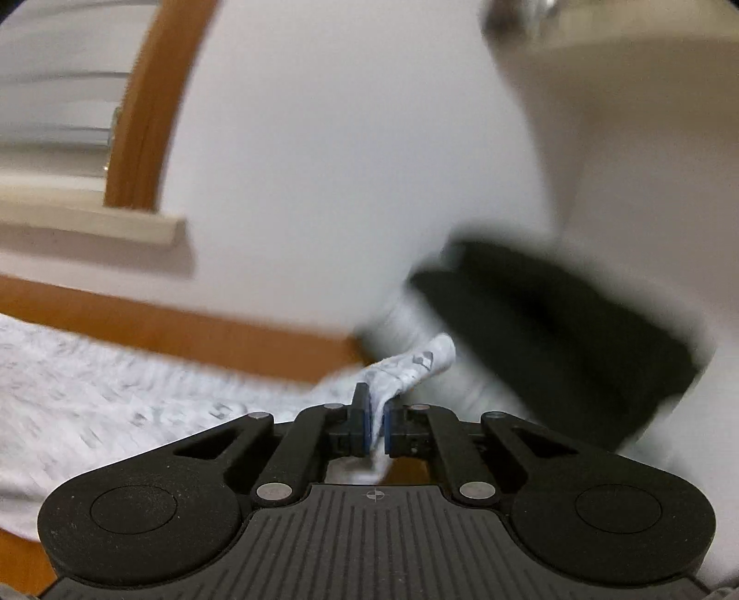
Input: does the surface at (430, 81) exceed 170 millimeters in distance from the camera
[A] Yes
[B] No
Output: A
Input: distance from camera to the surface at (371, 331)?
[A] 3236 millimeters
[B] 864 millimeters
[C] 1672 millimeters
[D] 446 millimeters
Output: D
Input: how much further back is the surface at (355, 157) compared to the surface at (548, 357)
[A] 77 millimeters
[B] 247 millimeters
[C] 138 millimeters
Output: C
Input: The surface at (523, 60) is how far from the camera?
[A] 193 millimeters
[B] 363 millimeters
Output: B
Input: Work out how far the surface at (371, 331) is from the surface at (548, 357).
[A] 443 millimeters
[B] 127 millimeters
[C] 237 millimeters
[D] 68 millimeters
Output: C
